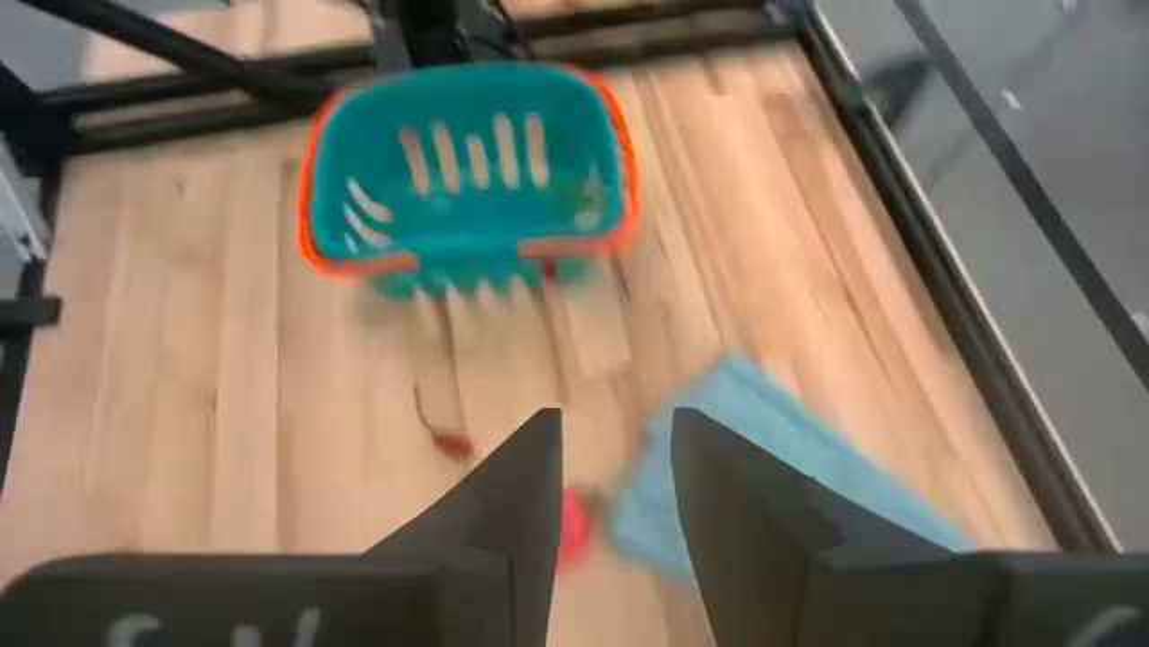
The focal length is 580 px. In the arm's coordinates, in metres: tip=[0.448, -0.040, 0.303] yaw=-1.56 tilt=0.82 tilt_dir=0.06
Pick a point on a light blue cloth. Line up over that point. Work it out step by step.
Light blue cloth: at (736, 394)
Spot straight below the gripper: (610, 561)
Error right in the picture ≈ 0.095 m
Error up in the picture ≈ 0.114 m
Picture right, in the arm's axes = (cos(yaw), sin(yaw)) = (cos(-1.56), sin(-1.56)) = (0.011, -1.000)
Picture up, in the arm's axes = (-sin(yaw), cos(yaw)) = (1.000, 0.011)
Move = error right × picture right + error up × picture up = 0.095 × (0.011, -1.000) + 0.114 × (1.000, 0.011) = (0.115, -0.094) m
Target = tip + move = (0.448, -0.040) + (0.115, -0.094) = (0.563, -0.134) m
Distance to move = √(0.115² + (-0.094)²) = 0.149 m
Already lined up (within 0.02 m)? 0.149 ≥ 0.02, so no
